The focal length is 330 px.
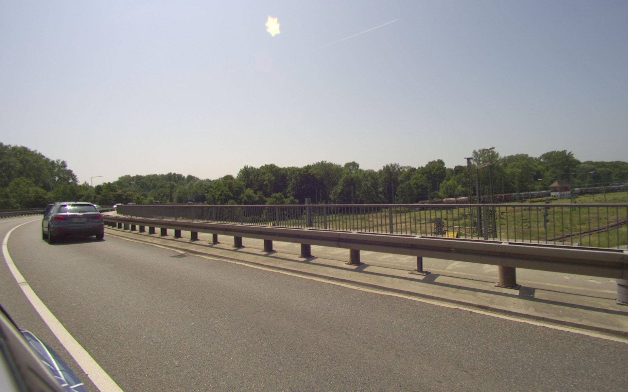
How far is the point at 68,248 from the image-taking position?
1180 centimetres

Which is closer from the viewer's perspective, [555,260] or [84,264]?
[555,260]

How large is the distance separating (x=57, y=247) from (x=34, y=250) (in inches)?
34.0

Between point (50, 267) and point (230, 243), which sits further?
point (230, 243)

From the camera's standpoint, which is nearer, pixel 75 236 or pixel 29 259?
pixel 29 259

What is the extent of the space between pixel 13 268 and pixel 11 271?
613 mm

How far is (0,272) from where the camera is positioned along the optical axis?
7527mm

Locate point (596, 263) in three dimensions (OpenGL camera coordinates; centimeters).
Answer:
(341, -79, -387)

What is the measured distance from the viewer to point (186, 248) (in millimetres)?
10119

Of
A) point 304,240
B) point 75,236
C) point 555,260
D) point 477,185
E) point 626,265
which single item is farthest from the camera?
point 477,185

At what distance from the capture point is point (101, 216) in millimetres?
12163

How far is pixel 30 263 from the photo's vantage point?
8704 millimetres

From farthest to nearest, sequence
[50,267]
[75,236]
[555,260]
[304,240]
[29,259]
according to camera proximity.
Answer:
[75,236] → [29,259] → [50,267] → [304,240] → [555,260]

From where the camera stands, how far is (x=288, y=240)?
731 centimetres

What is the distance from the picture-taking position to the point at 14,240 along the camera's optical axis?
1588 centimetres

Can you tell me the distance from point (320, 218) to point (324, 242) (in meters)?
3.82

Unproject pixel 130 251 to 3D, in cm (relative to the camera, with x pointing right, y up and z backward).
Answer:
(-589, -182, -1074)

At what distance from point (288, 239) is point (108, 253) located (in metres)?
6.56

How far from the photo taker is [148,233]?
15.8 metres

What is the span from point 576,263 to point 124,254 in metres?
10.9

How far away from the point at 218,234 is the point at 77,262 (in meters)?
3.62

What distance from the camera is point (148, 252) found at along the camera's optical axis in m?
10.3

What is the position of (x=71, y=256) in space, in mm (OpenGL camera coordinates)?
(-7204, -1828, -9872)
